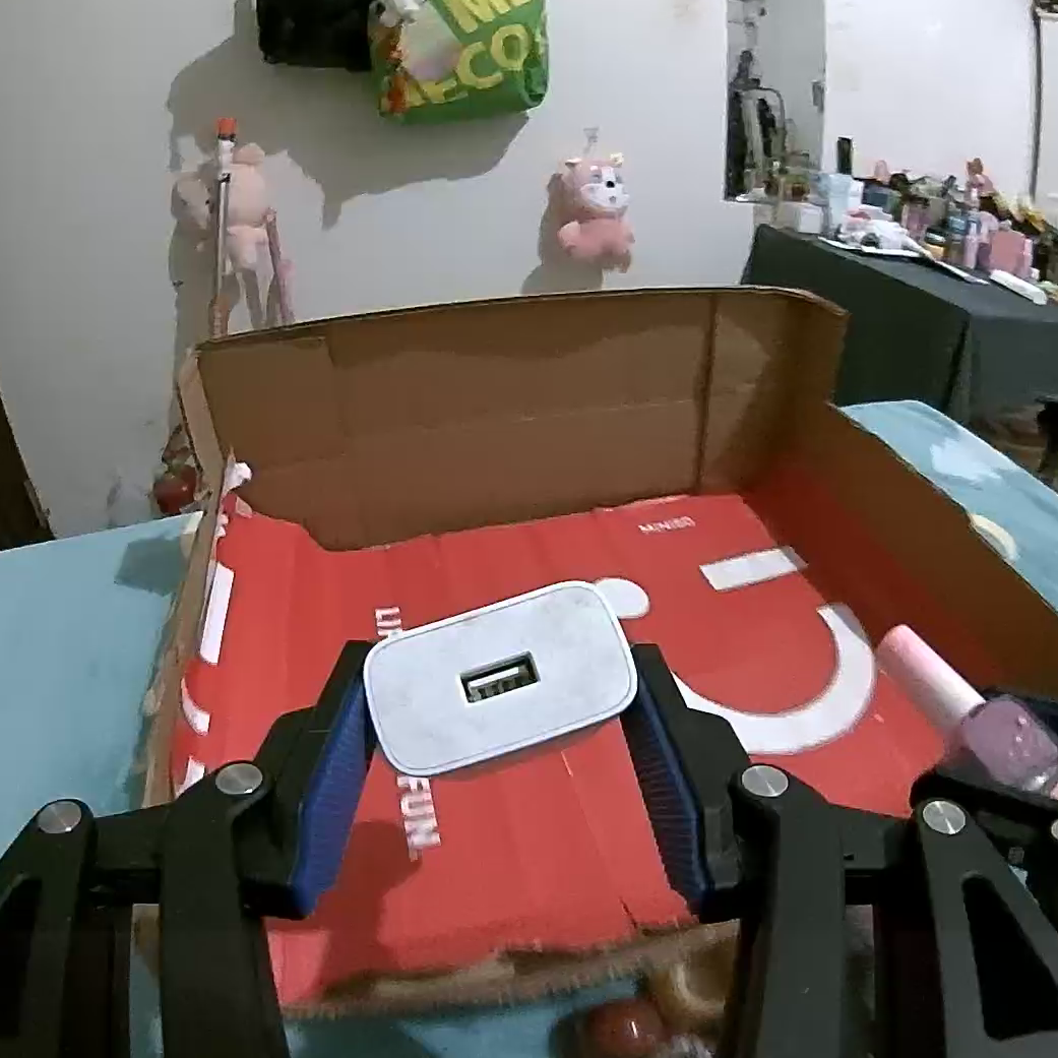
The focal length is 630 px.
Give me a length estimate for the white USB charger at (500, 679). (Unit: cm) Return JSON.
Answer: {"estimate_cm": 4.4}
